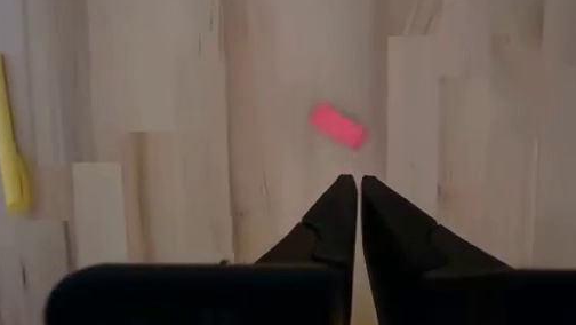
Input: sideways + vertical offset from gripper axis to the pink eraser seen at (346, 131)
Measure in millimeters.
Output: To center the pink eraser seen at (346, 131) on the tool axis, the gripper moves 5 millimeters right and 54 millimeters down.
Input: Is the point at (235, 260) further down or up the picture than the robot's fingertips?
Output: The point at (235, 260) is further down in the picture.
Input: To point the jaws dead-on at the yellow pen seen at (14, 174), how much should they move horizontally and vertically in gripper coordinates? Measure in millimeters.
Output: Aligning the claw with the yellow pen seen at (14, 174) in the gripper's own frame takes 274 millimeters left and 82 millimeters down.
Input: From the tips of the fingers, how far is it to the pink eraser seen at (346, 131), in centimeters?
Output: From the fingertips, the distance to the pink eraser seen at (346, 131) comes to 21.5 centimeters.
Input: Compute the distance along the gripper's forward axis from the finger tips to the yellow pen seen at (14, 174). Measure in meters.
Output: The remaining forward travel before the fingers are even with the yellow pen seen at (14, 174) is 0.179 meters.
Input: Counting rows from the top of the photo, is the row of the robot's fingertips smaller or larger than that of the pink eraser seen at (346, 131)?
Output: The row number is larger for the robot's fingertips.
